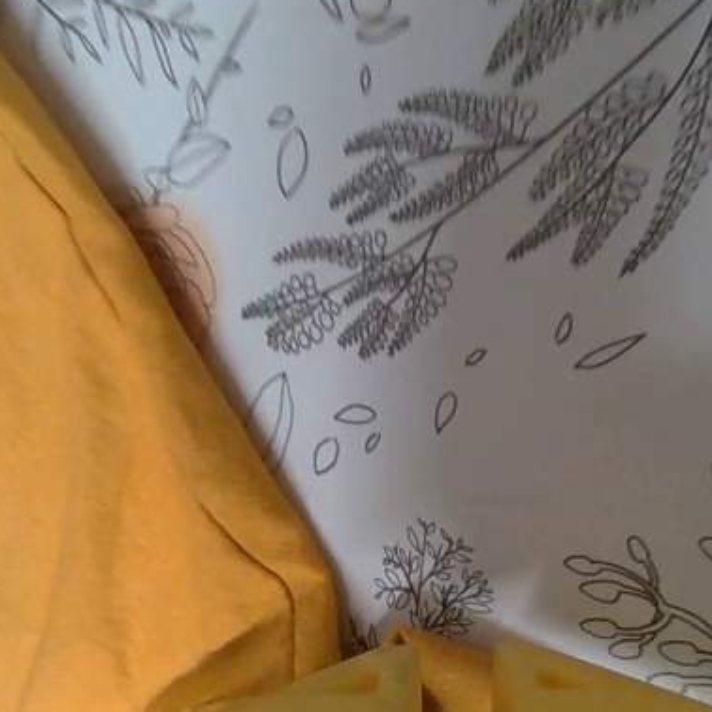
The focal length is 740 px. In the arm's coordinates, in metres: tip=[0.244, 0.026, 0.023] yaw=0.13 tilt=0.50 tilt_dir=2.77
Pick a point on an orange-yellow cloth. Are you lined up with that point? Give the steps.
Orange-yellow cloth: at (80, 566)
Spot straight below the gripper: (495, 629)
Gap right in the picture ~ -0.078 m
Gap up in the picture ~ -0.002 m
Picture right, in the arm's axes = (cos(yaw), sin(yaw)) = (cos(0.13), sin(0.13)) = (0.992, 0.130)
Picture up, in the arm's axes = (-sin(yaw), cos(yaw)) = (-0.130, 0.992)
Move = gap right * picture right + gap up * picture up = -0.078 * (0.992, 0.130) + (-0.002) * (-0.130, 0.992) = (-0.077, -0.012) m
Goal = tip + move = (0.244, 0.026) + (-0.077, -0.012) = (0.167, 0.014) m
Length of the move = sqrt((-0.077)**2 + (-0.012)**2) = 0.078 m
Lined up (within 0.02 m)? 0.078 >= 0.02, so no
